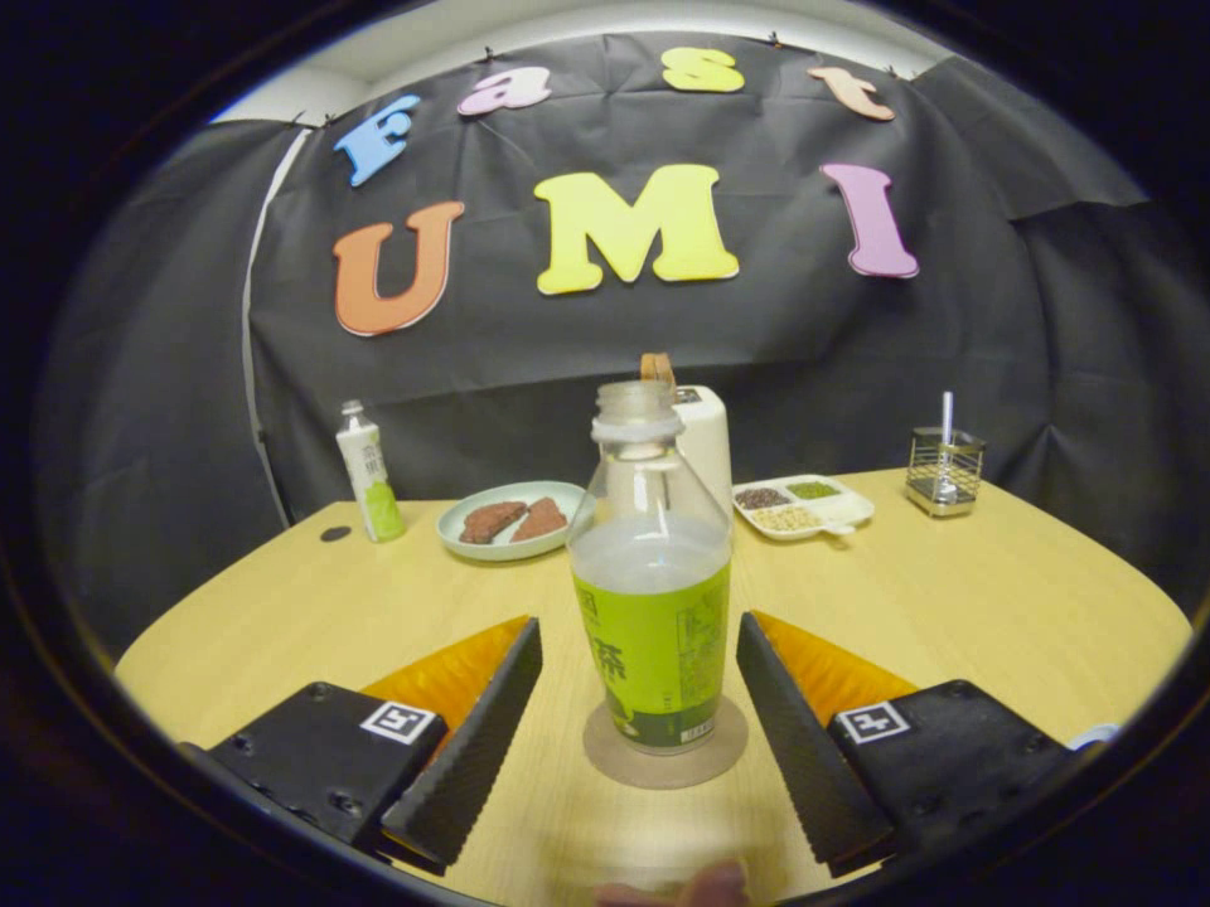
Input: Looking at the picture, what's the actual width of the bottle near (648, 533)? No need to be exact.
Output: 5 cm
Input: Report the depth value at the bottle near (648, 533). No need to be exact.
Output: 13 cm
